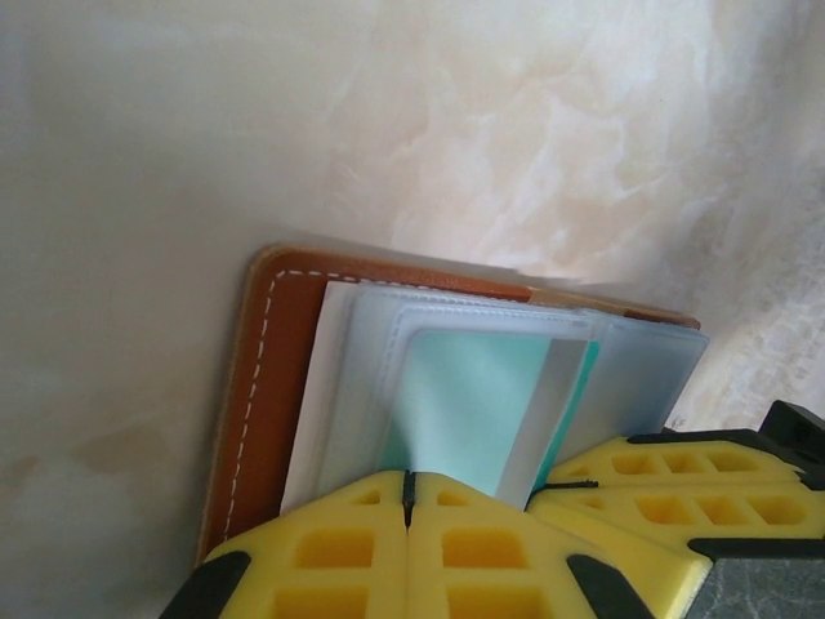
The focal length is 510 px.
Aligning the TCP with the teal card located at (x=477, y=400) requires a shift to the right.
Along where the gripper points, the separation between its tips and the teal card located at (x=477, y=400) is 1.2 centimetres.
